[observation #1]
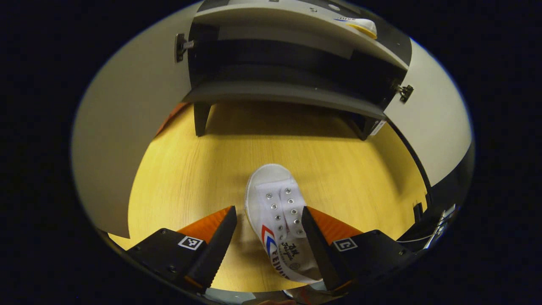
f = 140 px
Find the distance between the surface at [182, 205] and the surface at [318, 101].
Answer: 30.1 centimetres.
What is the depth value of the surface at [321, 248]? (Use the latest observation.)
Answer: 7.4 centimetres.
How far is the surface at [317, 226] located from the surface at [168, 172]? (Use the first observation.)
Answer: 25.9 centimetres.
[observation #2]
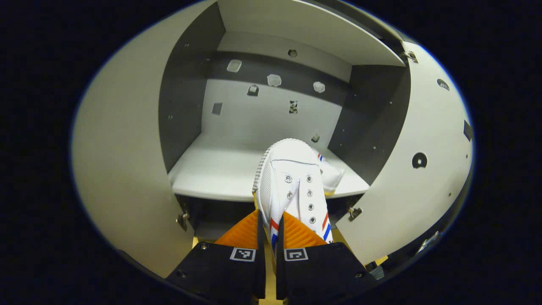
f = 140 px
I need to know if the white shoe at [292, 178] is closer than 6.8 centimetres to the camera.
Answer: Nope.
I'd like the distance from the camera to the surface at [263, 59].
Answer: 30.2 centimetres.
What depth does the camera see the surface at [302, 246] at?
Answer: 7.3 centimetres.
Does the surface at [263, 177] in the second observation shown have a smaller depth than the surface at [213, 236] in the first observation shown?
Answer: Nope.
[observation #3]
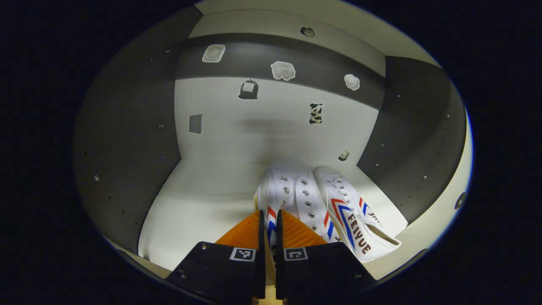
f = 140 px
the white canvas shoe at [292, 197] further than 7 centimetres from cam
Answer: Yep.
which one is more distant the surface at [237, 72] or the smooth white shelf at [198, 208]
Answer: The surface at [237, 72].
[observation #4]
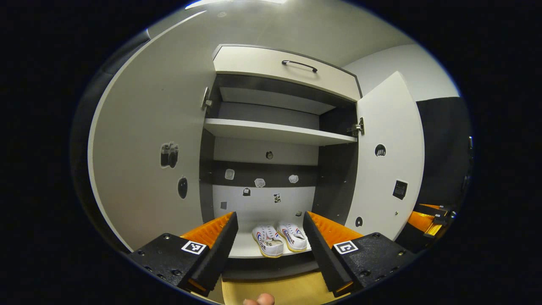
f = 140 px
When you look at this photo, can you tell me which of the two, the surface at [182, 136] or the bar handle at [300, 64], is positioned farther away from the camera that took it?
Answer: The bar handle at [300, 64].
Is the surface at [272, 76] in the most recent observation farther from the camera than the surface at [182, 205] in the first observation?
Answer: Yep.
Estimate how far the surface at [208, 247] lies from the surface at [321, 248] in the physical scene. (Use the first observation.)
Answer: 8.5 centimetres.
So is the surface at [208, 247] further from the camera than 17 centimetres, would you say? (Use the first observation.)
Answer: Nope.
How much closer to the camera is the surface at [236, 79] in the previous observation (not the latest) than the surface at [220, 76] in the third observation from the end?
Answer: 11.5 centimetres.
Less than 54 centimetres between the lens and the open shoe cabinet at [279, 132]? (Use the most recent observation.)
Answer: Yep.
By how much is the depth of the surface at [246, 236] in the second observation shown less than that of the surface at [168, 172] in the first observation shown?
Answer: 11.6 centimetres.
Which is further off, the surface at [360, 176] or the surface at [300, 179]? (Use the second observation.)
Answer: The surface at [360, 176].
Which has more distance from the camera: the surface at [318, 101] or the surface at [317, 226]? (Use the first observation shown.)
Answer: The surface at [318, 101].
